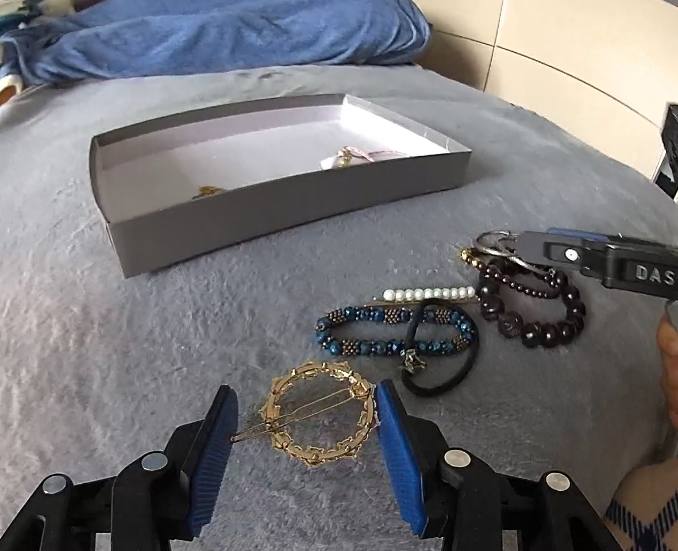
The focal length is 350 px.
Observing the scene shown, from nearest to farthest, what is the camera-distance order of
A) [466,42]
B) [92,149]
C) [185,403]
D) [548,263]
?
[185,403] → [548,263] → [92,149] → [466,42]

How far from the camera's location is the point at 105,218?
149 mm

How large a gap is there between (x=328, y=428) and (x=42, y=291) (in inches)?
7.03

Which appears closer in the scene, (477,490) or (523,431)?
(477,490)

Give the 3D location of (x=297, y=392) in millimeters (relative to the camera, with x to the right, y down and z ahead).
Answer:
(-16, 46, 134)

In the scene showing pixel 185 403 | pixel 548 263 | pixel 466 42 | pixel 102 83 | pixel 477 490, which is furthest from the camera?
pixel 466 42

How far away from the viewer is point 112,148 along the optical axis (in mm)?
266

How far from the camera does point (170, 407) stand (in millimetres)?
119

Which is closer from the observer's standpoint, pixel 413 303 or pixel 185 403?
pixel 185 403

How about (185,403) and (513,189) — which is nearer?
(185,403)

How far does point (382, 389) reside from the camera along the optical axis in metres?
0.108

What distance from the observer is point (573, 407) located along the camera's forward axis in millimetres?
139

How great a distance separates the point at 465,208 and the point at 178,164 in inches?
9.74

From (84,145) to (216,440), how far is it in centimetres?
41.9

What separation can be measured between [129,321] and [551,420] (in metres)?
0.205

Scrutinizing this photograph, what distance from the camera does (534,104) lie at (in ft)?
3.991

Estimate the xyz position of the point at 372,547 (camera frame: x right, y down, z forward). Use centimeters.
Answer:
(1.3, 8.6, 8.9)

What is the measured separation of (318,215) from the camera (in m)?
0.225

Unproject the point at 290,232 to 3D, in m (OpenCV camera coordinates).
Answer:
(-0.030, -0.026, 0.217)

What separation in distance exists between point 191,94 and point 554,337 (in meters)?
0.598

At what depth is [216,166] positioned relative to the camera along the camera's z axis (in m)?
0.281

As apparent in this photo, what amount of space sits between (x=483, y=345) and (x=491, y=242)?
4.20 inches

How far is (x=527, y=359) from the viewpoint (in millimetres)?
161
